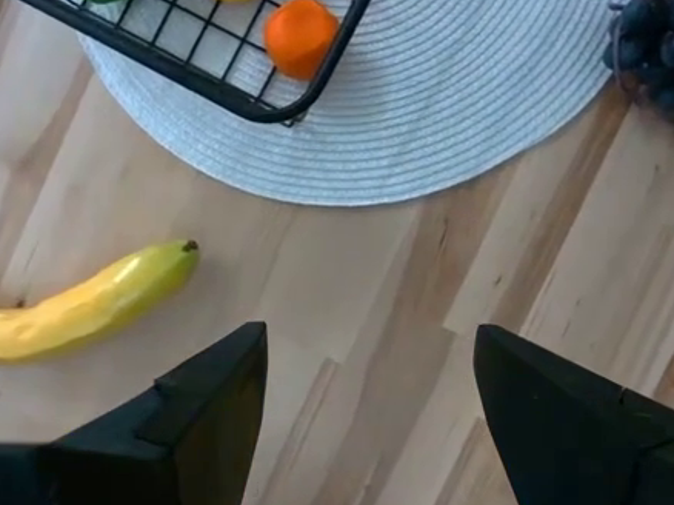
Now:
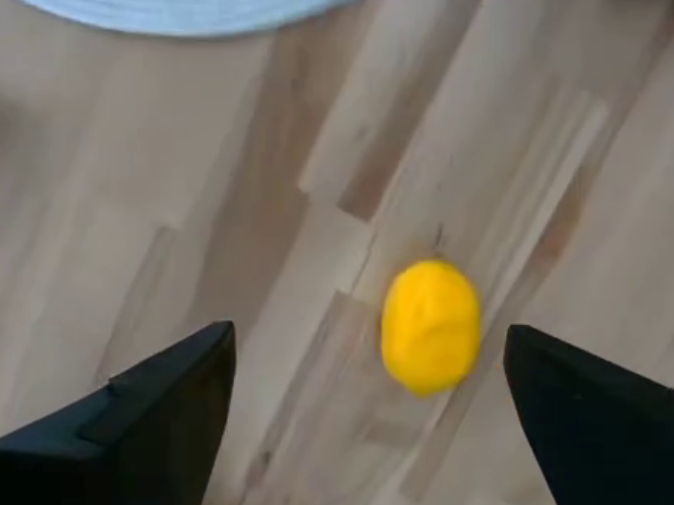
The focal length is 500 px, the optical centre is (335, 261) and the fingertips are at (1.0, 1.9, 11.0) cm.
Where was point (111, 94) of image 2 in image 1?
[289, 253]
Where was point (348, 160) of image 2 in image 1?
[487, 304]
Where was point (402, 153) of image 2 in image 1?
[534, 297]
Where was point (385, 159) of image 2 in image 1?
[519, 302]
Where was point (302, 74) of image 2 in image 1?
[447, 234]
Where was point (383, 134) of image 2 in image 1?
[517, 281]
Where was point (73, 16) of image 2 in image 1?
[263, 194]
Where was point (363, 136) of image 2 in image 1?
[500, 282]
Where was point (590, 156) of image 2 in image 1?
out of view
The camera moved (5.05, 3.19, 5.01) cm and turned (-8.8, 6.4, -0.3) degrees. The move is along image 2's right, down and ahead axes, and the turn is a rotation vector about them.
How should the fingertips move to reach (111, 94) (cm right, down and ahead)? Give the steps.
Match in image 1: (289, 253)
Lens distortion: small
Corrected for the turn = (289, 253) rotated by (8.8, -6.4, 0.3) degrees = (231, 174)
Shift in x = 231 - 111 = 120 px
Pixels from centre = 231 - 335 = -104 px
Depth = (focal length · move right - pixels from centre · move ahead) / shift = (500 · 5.05 - (-104) · 5.01) / 120 = (2525 - (-521.04)) / 120 = 3046.04 / 120 = 25.4 cm
Right of the camera = (x - centre x) · depth / focal length = (111 - 335) · 25.4 / 500 = -11.4 cm
Down from the camera = (y - centre y) · depth / focal length = (94 - 261) · 25.4 / 500 = -8.5 cm
From the fingertips = (right, down, depth) - fingertips = (-11.4, -8.5, 25.4) - (1.0, 1.9, 11.0) = (-12.4, -10.4, 14.4) cm
If I closed now, would that point be between the fingertips? no
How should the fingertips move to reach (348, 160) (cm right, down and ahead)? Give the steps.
Match in image 1: (487, 304)
Lens distortion: small
Corrected for the turn = (487, 304) rotated by (8.8, -6.4, 0.3) degrees = (427, 227)
Shift in x = 427 - 348 = 79 px
Pixels from centre = 427 - 335 = 92 px
Depth = (focal length · move right - pixels from centre · move ahead) / shift = (500 · 5.05 - 92 · 5.01) / 79 = (2525 - 460.92) / 79 = 2064.08 / 79 = 26.1 cm
Right of the camera = (x - centre x) · depth / focal length = (348 - 335) · 26.1 / 500 = 0.7 cm
Down from the camera = (y - centre y) · depth / focal length = (160 - 261) · 26.1 / 500 = -5.3 cm
From the fingertips = (right, down, depth) - fingertips = (0.7, -5.3, 26.1) - (1.0, 1.9, 11.0) = (-0.3, -7.2, 15.1) cm
If I closed now, would that point be between the fingertips? no
